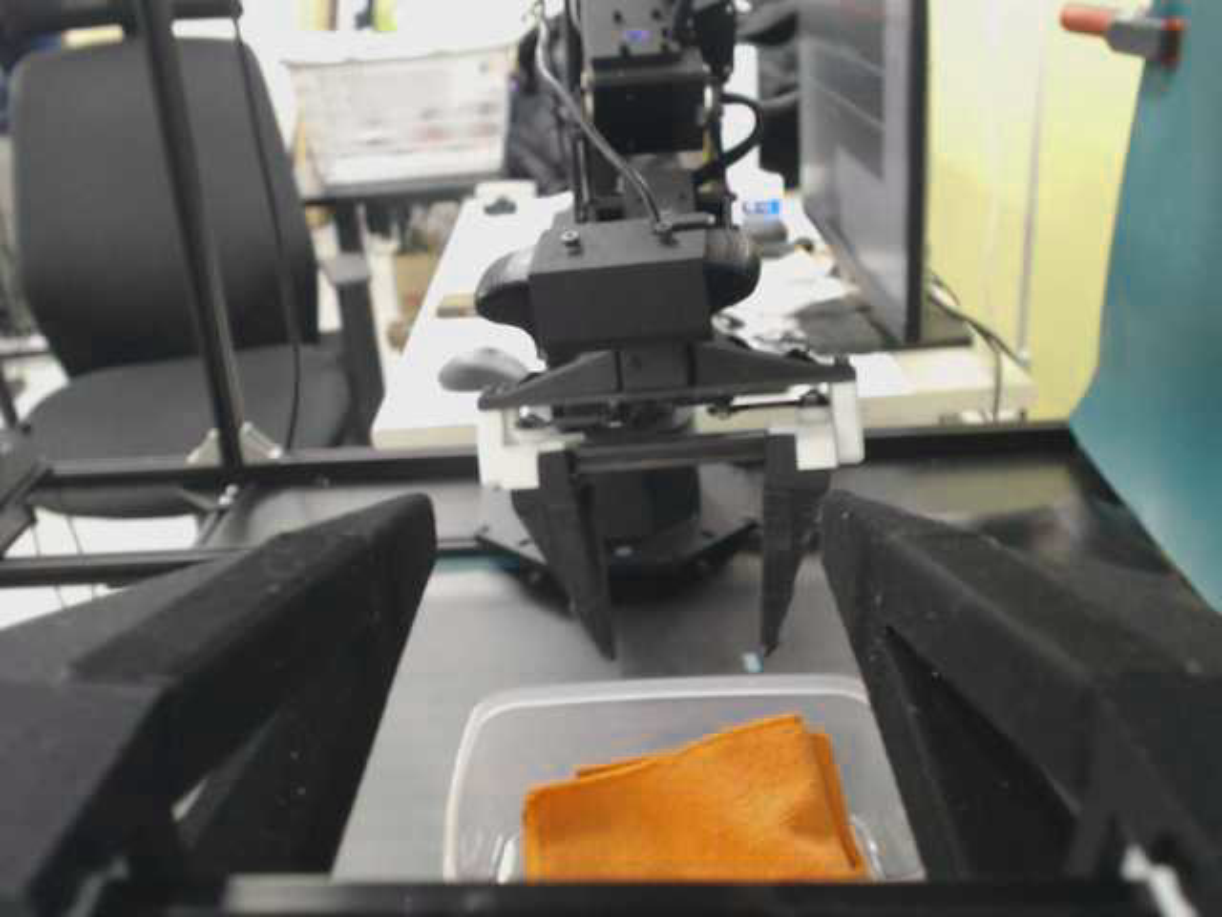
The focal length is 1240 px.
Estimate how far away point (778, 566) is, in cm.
46.5
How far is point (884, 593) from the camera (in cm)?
14.5
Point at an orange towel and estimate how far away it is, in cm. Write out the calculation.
Pixel: (736, 807)
Endpoints: (525, 805), (842, 797)
Size in the image = √((842 - 525)² + (805 - 797)²) = 317 px
True size ≈ 12.8 cm
Depth = focal length · true size / size in the image = 1240 · 12.8 / 317 = 50.1 cm
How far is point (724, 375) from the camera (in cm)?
46.7
